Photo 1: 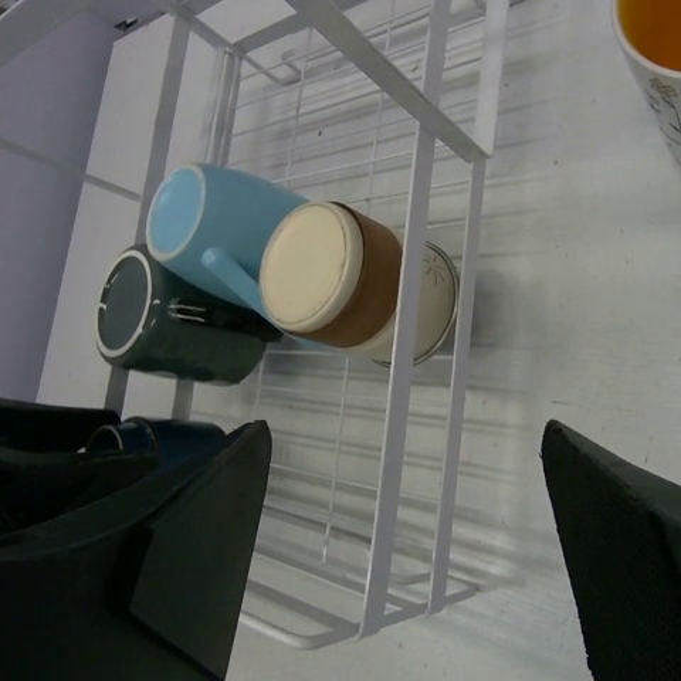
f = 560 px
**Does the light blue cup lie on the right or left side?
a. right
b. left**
b

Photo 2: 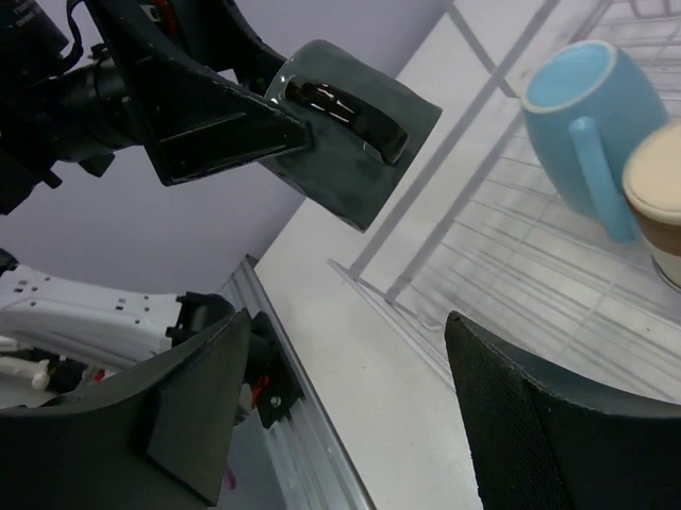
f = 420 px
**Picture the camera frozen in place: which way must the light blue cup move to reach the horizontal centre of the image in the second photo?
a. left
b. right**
a

